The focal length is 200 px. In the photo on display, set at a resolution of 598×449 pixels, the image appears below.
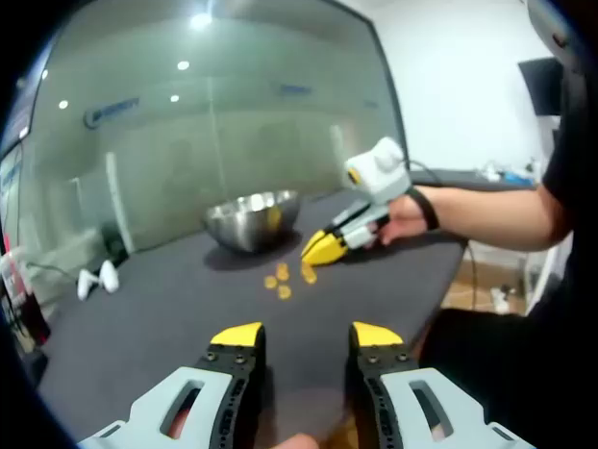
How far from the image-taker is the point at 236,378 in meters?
0.057

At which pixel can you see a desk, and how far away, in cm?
(168, 311), 21.5 cm

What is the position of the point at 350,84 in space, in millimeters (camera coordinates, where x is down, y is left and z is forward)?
(-878, -309, 1023)

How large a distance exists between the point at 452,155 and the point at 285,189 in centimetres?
128.3

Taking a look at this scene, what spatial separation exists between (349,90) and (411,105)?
63.7cm

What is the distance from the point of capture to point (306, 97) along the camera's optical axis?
87.2cm

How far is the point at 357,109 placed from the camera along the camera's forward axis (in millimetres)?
1075

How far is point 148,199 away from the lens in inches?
22.53

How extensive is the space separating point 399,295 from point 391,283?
0.082 feet

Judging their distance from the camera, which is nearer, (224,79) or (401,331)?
(401,331)

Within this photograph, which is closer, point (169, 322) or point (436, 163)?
point (169, 322)

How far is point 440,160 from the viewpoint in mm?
1230

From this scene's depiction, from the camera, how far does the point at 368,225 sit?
250 mm

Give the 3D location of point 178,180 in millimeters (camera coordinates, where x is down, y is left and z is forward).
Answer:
(-159, 433, 627)

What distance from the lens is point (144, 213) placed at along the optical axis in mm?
571

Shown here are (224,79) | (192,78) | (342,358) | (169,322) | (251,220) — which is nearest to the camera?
(342,358)

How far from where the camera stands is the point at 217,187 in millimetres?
721

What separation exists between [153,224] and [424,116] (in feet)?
5.930
